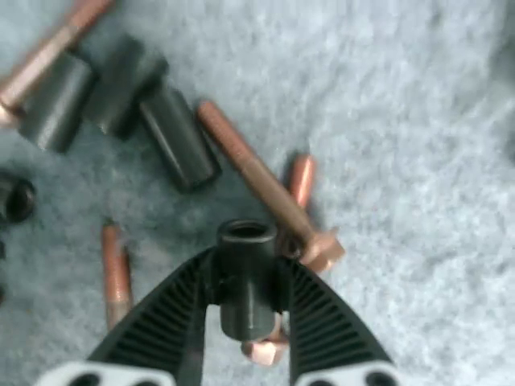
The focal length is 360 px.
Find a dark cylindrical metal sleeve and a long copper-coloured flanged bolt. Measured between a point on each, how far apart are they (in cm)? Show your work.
Dark cylindrical metal sleeve: at (51, 125), depth ~ 13.0 cm
Long copper-coloured flanged bolt: at (26, 75), depth ~ 13.4 cm
Offset in the image plane ~ 2.2 cm
Depth offset = 13.4 - 13.0 = 0.4 cm
Distance = sqrt(offset in the image plane**2 + depth offset**2) = sqrt(2.2**2 + 0.4**2) = 2.2 cm
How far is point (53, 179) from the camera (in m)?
0.144
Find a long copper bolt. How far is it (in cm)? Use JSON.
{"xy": [117, 289], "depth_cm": 13.7}
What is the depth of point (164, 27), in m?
0.139
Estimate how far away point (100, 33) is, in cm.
14.0
